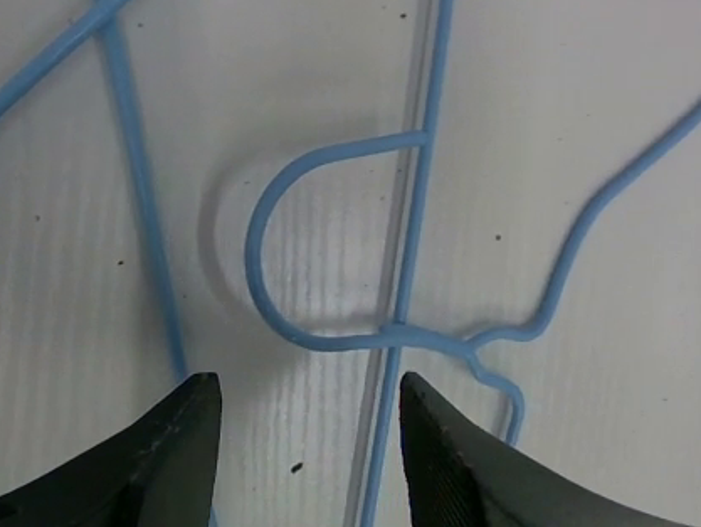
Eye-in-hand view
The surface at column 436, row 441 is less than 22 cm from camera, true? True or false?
true
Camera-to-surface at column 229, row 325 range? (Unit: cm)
about 16.1 cm
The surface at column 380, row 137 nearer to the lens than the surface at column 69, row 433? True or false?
false
